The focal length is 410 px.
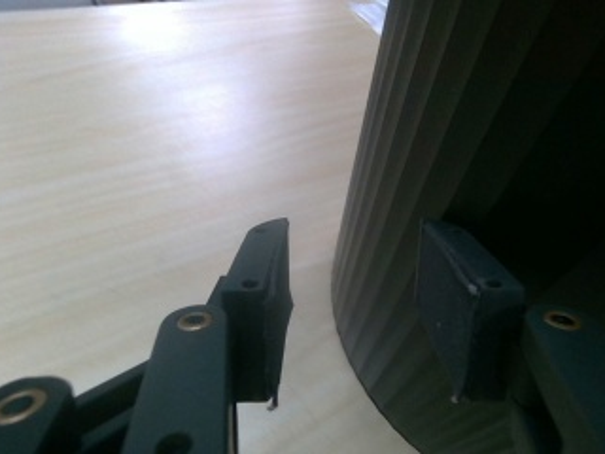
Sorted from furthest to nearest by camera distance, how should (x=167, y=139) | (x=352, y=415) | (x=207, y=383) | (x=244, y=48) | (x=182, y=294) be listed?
1. (x=244, y=48)
2. (x=167, y=139)
3. (x=182, y=294)
4. (x=352, y=415)
5. (x=207, y=383)

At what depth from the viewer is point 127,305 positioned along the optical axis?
20.0cm

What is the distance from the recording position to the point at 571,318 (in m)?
0.07

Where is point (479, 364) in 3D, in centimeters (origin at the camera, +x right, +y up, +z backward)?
(3.2, -2.5, -7.2)

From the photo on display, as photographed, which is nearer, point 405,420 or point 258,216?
point 405,420

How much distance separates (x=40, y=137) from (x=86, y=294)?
0.13 metres

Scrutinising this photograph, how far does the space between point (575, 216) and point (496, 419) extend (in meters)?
0.07

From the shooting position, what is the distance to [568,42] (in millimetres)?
59

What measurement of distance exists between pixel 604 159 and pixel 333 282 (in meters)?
0.15

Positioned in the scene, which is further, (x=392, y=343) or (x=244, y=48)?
(x=244, y=48)

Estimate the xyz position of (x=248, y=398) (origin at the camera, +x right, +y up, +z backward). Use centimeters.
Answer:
(-1.0, -3.3, -8.0)

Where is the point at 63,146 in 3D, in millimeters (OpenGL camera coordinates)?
(-151, 51, -263)

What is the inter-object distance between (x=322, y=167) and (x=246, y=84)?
11.0 cm

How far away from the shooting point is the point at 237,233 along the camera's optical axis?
23.7 centimetres

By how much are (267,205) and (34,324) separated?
0.434 ft

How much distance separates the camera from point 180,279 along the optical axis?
0.698 ft

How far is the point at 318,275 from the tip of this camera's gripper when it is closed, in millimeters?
114

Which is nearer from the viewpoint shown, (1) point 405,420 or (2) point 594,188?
(2) point 594,188

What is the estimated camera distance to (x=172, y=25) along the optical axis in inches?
15.17

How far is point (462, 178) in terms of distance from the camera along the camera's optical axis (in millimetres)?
84

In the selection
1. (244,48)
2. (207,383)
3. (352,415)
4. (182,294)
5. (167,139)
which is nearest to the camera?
(207,383)

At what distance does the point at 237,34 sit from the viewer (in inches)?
15.37

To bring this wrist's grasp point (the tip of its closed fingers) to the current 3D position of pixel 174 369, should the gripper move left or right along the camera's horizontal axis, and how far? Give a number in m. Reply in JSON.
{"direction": "left", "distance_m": 0.032}

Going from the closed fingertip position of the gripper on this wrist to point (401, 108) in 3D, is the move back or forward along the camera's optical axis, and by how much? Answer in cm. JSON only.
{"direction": "back", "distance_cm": 2.0}

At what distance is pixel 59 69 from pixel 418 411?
0.34 metres

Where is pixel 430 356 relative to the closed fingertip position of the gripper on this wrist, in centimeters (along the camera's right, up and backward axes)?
(2.7, -3.3, -1.4)

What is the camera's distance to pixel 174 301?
204 mm
